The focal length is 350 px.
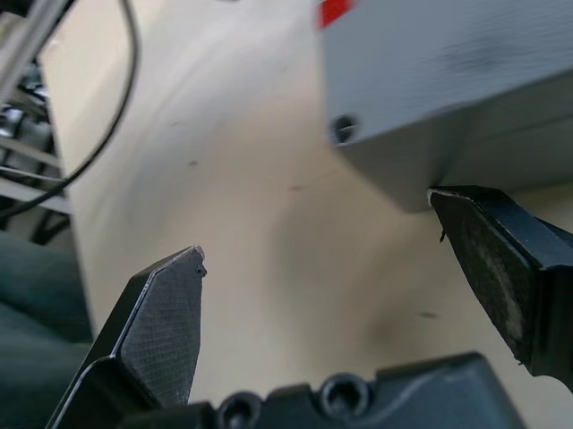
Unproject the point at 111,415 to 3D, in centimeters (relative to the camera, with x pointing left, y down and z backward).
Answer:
(3.1, 3.7, -6.3)

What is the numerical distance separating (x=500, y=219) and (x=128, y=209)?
0.690 ft

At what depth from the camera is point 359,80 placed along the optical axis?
0.272ft

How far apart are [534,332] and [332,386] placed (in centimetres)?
4.0

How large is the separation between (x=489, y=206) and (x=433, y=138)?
0.063 ft

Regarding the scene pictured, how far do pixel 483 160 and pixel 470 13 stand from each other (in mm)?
35

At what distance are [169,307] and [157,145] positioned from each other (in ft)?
0.574

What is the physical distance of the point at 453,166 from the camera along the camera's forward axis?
0.092m

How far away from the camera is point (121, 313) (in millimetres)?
73

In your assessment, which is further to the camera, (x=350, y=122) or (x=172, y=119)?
(x=172, y=119)

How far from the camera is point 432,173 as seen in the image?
0.095 m

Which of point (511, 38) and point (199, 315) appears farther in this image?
point (199, 315)

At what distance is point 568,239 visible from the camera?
6.5 centimetres

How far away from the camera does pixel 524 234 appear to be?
67mm

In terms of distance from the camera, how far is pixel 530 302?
6.4 cm

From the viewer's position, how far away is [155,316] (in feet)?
0.248

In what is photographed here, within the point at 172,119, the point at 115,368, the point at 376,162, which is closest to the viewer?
the point at 115,368

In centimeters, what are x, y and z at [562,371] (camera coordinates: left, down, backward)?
(-5.1, 2.9, -6.3)

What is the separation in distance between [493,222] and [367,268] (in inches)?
1.96

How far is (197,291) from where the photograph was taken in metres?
0.099

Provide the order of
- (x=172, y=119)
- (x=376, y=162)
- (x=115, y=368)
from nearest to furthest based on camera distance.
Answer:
1. (x=115, y=368)
2. (x=376, y=162)
3. (x=172, y=119)

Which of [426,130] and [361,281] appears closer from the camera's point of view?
[426,130]

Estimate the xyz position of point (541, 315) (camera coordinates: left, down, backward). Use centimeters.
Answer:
(-4.7, 1.9, -6.3)
